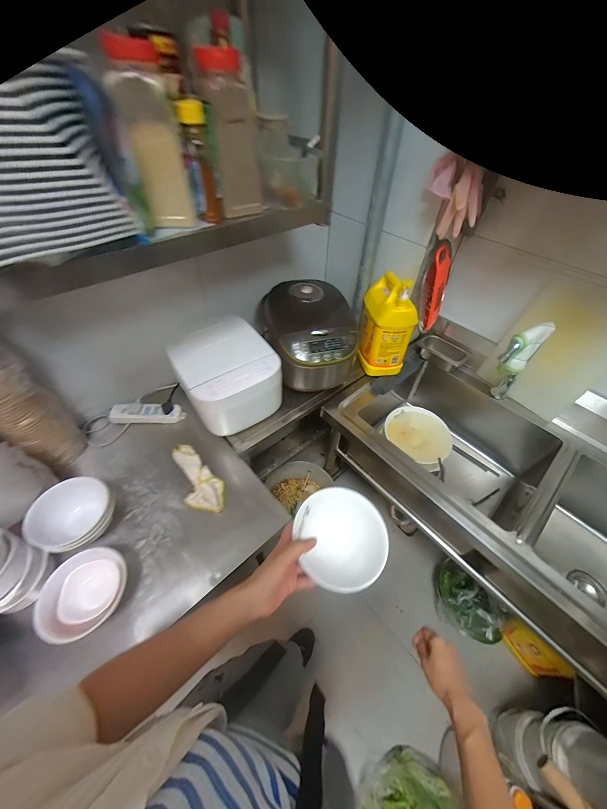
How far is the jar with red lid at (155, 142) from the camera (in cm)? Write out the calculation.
Endpoints: (120, 34), (181, 229)
True span ≈ 30.5 cm
Apparent span = sqrt((181 - 120)^2 + (229 - 34)^2) = 204 px
Focal length ≈ 290 px
Depth = focal length * true span / apparent span = 290 * 30.5 / 204 = 43.4 cm
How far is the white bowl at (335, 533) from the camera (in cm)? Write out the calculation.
Endpoints: (339, 486), (339, 593)
True span ≈ 17.1 cm
Apparent span = 593 - 486 = 107 px
Depth = focal length * true span / apparent span = 290 * 17.1 / 107 = 46.3 cm
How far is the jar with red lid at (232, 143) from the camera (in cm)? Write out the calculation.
Endpoints: (214, 45), (250, 216)
True span ≈ 30.0 cm
Apparent span = sqrt((250 - 214)^2 + (216 - 45)^2) = 175 px
Depth = focal length * true span / apparent span = 290 * 30.0 / 175 = 49.7 cm
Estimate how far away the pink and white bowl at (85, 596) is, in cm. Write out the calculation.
Endpoints: (35, 633), (122, 555)
True span ≈ 22.4 cm
Apparent span = sqrt((122 - 35)^2 + (633 - 555)^2) = 117 px
Depth = focal length * true span / apparent span = 290 * 22.4 / 117 = 55.5 cm
